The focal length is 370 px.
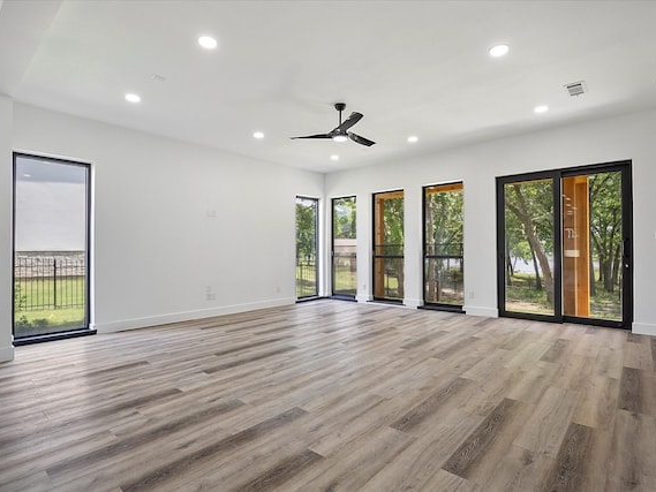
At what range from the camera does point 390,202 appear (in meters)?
7.81

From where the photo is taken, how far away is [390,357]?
384 centimetres

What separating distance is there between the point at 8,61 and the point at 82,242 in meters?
2.54

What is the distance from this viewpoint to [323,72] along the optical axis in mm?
3700

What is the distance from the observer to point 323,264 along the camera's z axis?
8.59m

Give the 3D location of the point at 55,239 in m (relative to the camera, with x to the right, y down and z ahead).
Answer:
(-3.61, -0.09, 4.92)

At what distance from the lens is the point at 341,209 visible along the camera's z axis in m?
8.52

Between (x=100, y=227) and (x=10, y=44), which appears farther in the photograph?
(x=100, y=227)

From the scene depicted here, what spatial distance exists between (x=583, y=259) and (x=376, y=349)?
361 cm

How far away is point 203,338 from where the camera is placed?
15.6ft

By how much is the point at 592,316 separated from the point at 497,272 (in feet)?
4.59

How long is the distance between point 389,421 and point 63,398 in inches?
97.5

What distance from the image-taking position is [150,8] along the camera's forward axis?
2.73 meters

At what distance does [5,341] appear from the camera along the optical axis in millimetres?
3853

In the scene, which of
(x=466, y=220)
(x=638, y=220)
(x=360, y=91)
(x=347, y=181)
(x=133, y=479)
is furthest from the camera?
(x=347, y=181)

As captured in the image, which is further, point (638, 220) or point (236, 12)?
point (638, 220)

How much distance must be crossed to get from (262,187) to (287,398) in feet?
16.5

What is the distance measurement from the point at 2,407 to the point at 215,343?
79.9 inches

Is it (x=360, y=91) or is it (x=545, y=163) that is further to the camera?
(x=545, y=163)

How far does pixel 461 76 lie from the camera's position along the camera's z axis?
3817 mm

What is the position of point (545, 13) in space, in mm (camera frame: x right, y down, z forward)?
(1658, -1771, 2816)

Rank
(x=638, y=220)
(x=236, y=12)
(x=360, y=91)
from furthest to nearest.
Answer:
1. (x=638, y=220)
2. (x=360, y=91)
3. (x=236, y=12)

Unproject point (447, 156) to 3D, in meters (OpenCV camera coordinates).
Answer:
(2.17, -1.63, 6.71)
